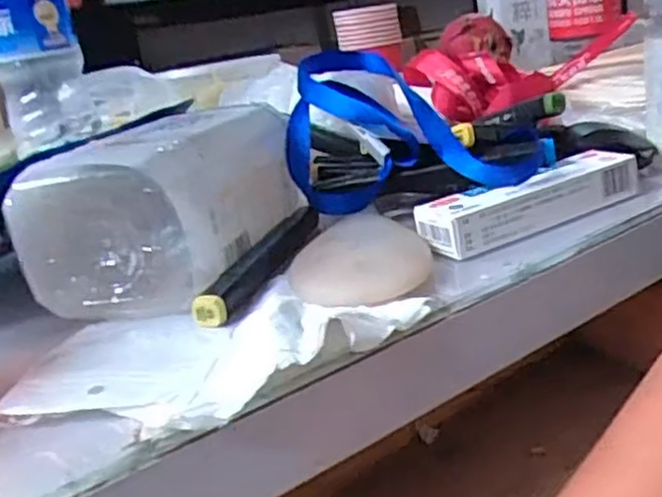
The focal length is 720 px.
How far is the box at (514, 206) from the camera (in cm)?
38.0
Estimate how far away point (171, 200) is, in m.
0.325
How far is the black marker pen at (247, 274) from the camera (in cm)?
35.3
